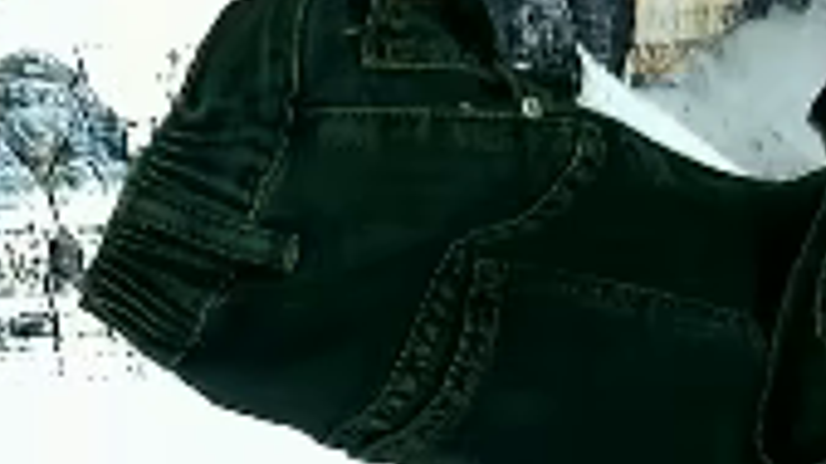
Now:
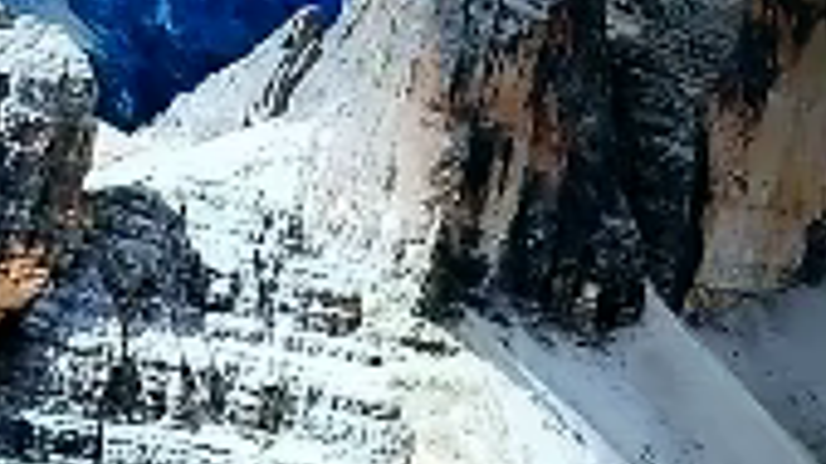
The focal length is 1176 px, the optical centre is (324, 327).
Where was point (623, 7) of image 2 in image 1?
out of view
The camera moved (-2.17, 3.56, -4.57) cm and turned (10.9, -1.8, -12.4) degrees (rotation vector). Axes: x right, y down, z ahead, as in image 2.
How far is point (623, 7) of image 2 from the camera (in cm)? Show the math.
In image 1: out of view, so can't triangulate
Depth by eye ≈ 54.8 cm
